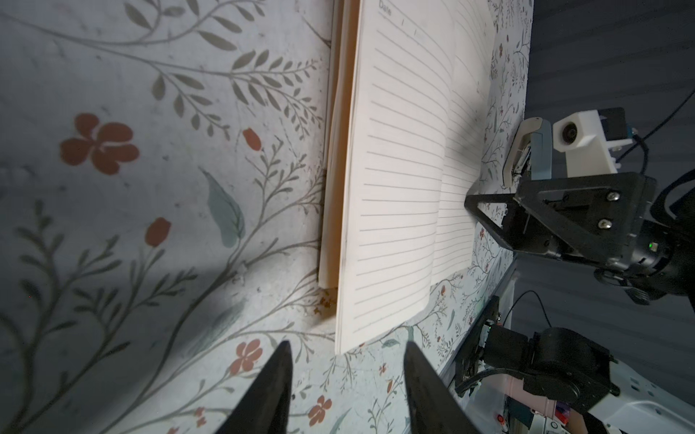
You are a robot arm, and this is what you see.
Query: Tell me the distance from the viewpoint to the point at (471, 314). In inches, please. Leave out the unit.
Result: 15
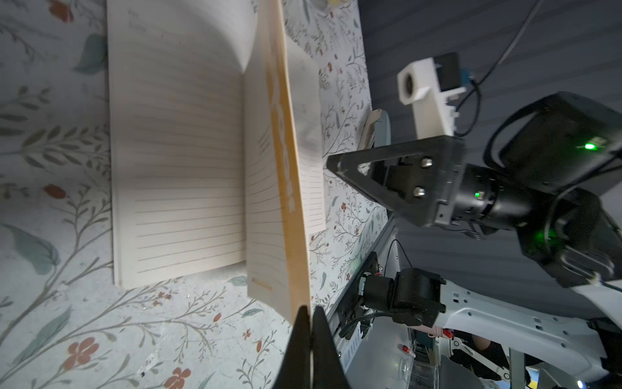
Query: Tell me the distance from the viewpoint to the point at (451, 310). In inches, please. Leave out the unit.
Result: 14
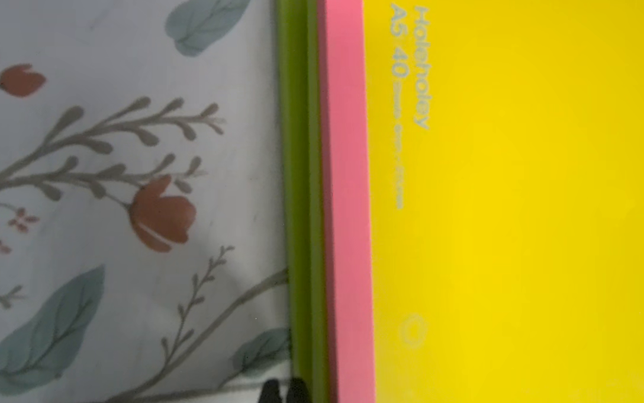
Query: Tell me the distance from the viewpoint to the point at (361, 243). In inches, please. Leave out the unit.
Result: 4
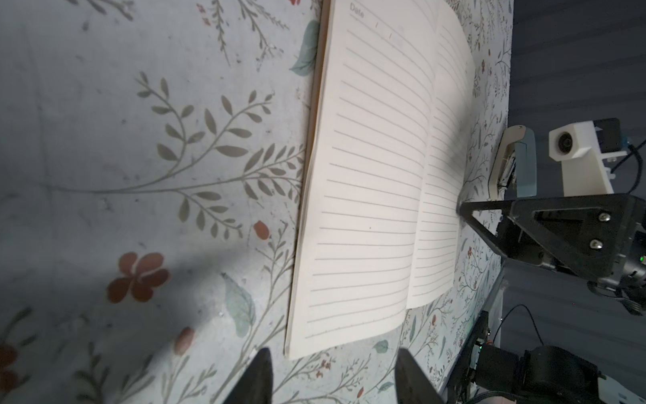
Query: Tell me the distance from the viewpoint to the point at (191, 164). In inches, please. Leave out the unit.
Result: 4
